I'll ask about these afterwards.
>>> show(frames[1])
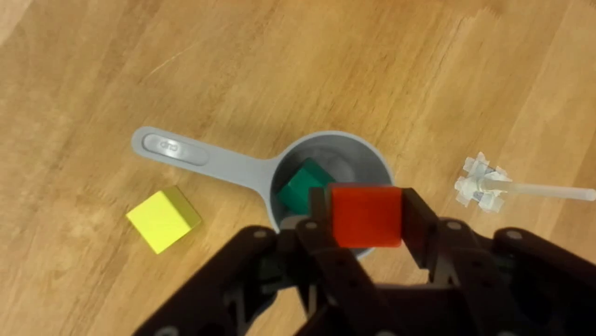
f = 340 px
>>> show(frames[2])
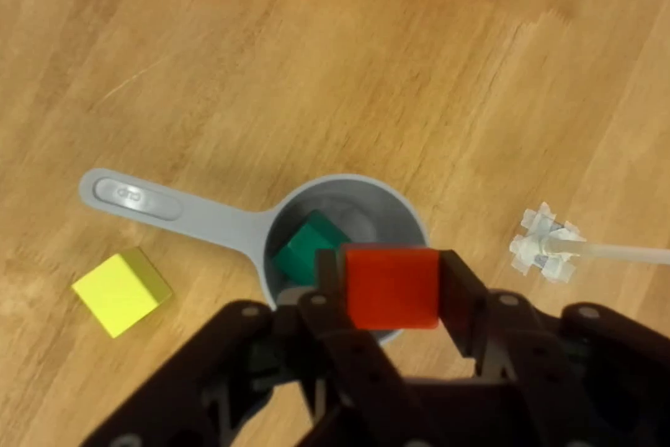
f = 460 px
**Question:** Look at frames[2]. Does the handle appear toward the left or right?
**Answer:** Left

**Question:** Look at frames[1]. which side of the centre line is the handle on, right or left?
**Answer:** Left

